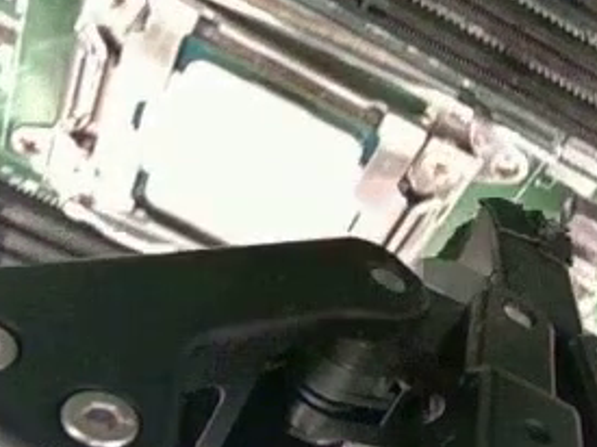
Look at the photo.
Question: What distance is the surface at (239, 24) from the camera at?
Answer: 17.3 centimetres

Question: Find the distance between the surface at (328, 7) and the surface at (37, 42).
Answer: 6.5 centimetres

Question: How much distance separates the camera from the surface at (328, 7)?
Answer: 16.7 centimetres

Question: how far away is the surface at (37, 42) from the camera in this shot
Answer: 19.4 centimetres

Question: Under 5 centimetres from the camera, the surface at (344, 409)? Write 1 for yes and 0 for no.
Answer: 0

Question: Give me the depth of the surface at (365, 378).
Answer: 10.8 centimetres

